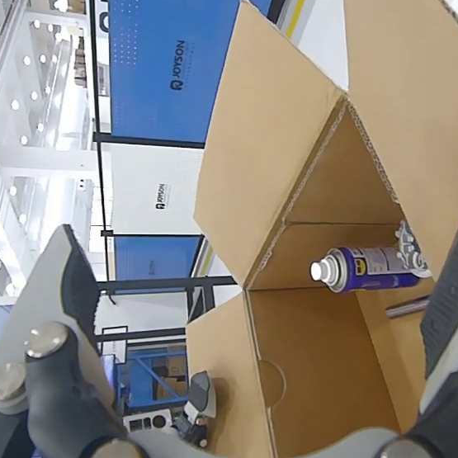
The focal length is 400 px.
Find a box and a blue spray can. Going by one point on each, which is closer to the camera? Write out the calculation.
Box: at (306, 167), depth ~ 31.9 cm
Blue spray can: at (343, 271), depth ~ 37.1 cm
Compare the depths: 31.9 < 37.1
Answer: box
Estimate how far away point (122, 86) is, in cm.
260.1
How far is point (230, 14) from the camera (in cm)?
236.2
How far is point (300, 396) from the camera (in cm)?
41.8
